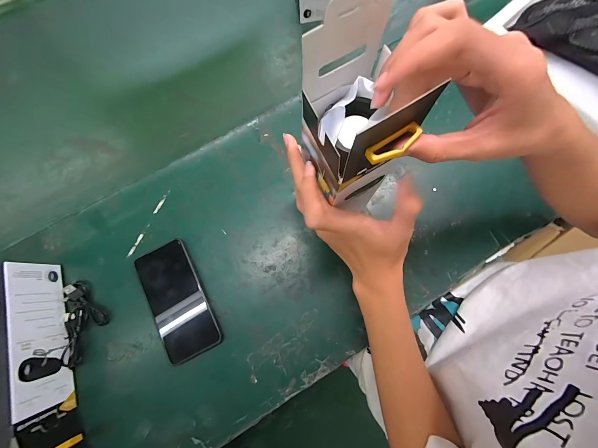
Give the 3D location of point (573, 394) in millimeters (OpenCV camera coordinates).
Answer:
(198, 124, 193)

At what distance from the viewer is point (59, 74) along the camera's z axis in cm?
53.8

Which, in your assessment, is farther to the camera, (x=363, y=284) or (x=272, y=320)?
(x=272, y=320)

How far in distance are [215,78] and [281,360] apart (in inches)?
18.77

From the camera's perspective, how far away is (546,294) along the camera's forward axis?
316 mm

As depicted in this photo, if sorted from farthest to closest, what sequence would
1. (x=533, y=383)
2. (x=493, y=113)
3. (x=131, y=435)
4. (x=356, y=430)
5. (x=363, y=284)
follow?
(x=356, y=430)
(x=131, y=435)
(x=363, y=284)
(x=533, y=383)
(x=493, y=113)

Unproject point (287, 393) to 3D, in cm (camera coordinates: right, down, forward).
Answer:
(-1.5, 22.7, 35.8)

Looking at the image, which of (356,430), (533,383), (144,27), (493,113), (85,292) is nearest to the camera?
(493,113)

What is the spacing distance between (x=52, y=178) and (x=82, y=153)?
0.209 ft

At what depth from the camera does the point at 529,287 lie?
33.8 centimetres

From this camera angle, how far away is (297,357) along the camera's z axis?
37.0 cm

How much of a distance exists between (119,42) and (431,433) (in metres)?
0.861

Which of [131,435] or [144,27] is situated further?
[144,27]

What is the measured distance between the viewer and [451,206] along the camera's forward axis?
416 millimetres

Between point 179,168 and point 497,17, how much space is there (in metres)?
0.592

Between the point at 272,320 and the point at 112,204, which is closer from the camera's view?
the point at 272,320

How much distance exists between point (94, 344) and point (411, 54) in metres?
0.499

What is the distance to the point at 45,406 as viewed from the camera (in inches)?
13.03

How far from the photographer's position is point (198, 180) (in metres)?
0.431

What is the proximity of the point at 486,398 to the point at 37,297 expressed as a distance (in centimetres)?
53.8

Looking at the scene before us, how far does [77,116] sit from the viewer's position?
521 mm

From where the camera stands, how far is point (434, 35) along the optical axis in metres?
0.156

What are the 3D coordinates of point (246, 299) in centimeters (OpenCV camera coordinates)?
(-7.6, 11.0, 38.8)
